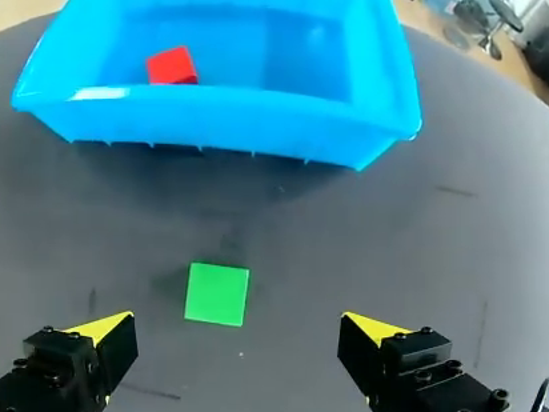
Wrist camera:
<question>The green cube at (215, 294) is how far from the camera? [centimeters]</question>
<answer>Roughly 13.9 cm</answer>
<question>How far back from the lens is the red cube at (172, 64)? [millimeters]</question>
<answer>Roughly 158 mm</answer>
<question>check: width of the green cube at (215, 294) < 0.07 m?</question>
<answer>Yes</answer>
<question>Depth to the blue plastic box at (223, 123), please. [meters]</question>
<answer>Roughly 0.140 m</answer>
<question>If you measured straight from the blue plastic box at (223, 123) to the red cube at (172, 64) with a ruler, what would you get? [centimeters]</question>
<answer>Roughly 6.5 cm</answer>
